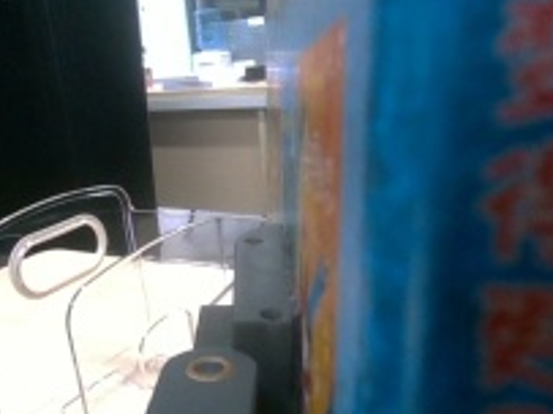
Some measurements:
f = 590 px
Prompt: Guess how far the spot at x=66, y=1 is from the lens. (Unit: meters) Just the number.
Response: 1.50

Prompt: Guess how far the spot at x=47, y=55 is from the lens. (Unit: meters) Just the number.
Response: 1.52

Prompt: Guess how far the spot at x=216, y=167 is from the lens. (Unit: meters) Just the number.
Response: 1.89

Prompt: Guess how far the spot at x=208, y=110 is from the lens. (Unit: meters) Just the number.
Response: 1.85

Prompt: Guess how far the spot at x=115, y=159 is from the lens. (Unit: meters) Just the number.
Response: 1.62

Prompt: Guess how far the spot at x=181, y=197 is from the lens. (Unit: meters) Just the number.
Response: 1.98

